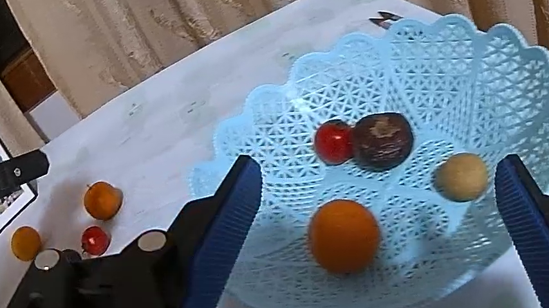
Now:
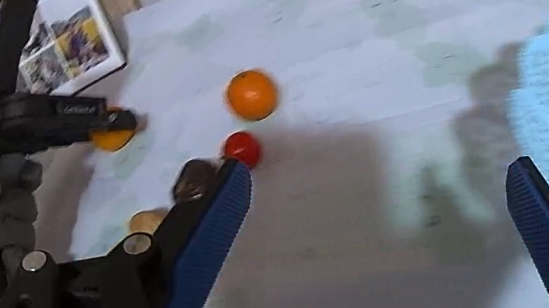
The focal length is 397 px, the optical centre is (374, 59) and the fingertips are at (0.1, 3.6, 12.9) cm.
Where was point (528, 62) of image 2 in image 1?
[217, 140]
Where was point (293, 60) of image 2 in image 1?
[131, 169]
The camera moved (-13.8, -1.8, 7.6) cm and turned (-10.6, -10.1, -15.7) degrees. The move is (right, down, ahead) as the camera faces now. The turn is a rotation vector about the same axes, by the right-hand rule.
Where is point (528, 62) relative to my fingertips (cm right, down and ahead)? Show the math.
Same point in image 1: (217, 140)
Lens distortion: too large to triangulate
Estimated depth ≈ 18.4 cm
Right of the camera ≈ 7.6 cm
Down from the camera ≈ 0.1 cm
Offset = (right, down, depth) − fingertips = (7.6, 0.1, 18.4) − (0.1, 3.6, 12.9) = (7.5, -3.5, 5.5) cm
Between the fingers? no
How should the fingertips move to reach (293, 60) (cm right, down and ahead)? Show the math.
Same point in image 1: (131, 169)
Lens distortion: too large to triangulate
Estimated depth ≈ 33.5 cm
Right of the camera = (x − centre x) × depth / focal length = (293 − 374) × 33.5 / 397 = -6.8 cm
Down from the camera = (y − centre y) × depth / focal length = (60 − 59) × 33.5 / 397 = 0.1 cm
Offset = (right, down, depth) − fingertips = (-6.8, 0.1, 33.5) − (0.1, 3.6, 12.9) = (-6.9, -3.5, 20.6) cm
Between the fingers? no
